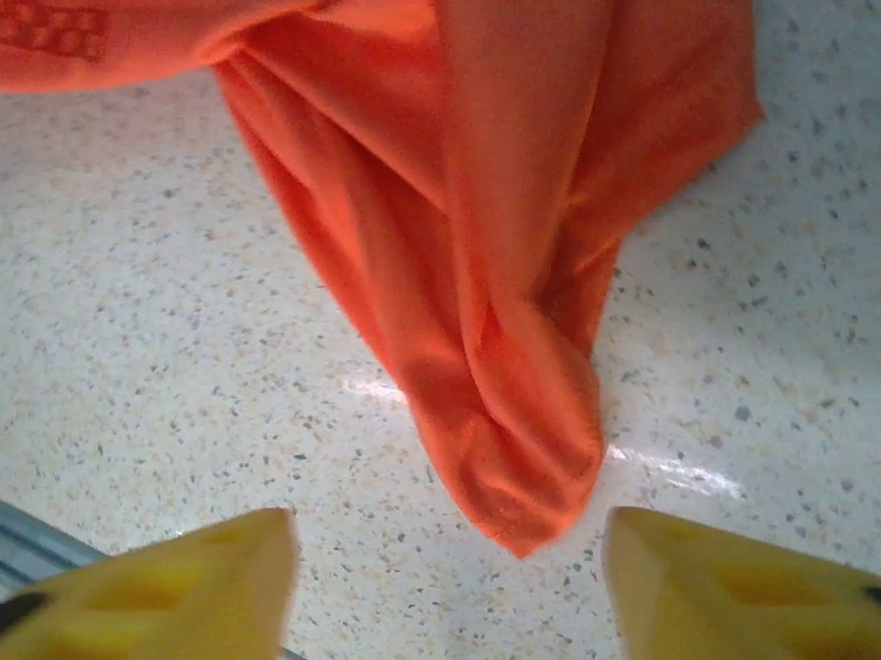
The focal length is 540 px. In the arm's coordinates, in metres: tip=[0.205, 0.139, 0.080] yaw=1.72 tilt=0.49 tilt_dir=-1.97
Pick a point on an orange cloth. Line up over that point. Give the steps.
Orange cloth: at (460, 154)
Spot straight below the gripper: (542, 417)
Gap right in the image ≈ -0.022 m
Gap up in the image ≈ 0.070 m
Image right, in the arm's axes = (cos(yaw), sin(yaw)) = (cos(1.72), sin(1.72)) = (-0.149, 0.989)
Image up, in the arm's axes = (-sin(yaw), cos(yaw)) = (-0.989, -0.149)
Move = gap right × image right + gap up × image up = -0.022 × (-0.149, 0.989) + 0.070 × (-0.989, -0.149) = (-0.066, -0.032) m
New position = tip + move = (0.205, 0.139) + (-0.066, -0.032) = (0.139, 0.107) m
Distance to move = √((-0.066)² + (-0.032)²) = 0.073 m
Lined up before moving (within 0.02 m)? 0.073 ≥ 0.02, so no
